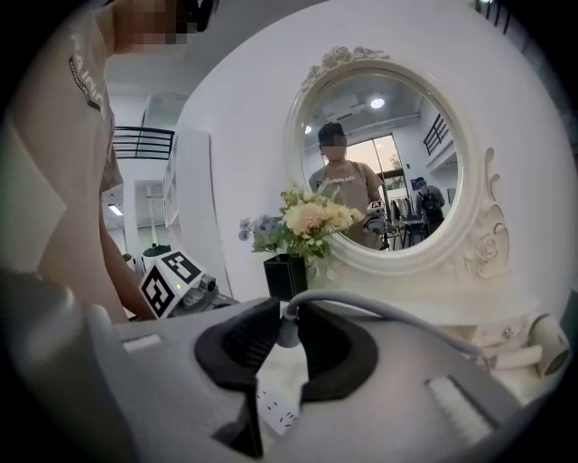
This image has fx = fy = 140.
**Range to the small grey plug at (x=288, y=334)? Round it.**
Maybe 4 inches.

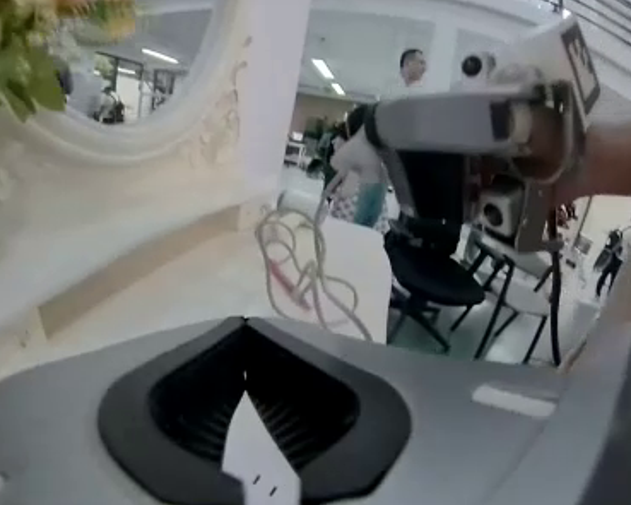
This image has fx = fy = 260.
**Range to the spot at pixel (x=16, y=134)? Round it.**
Maybe 5 inches.

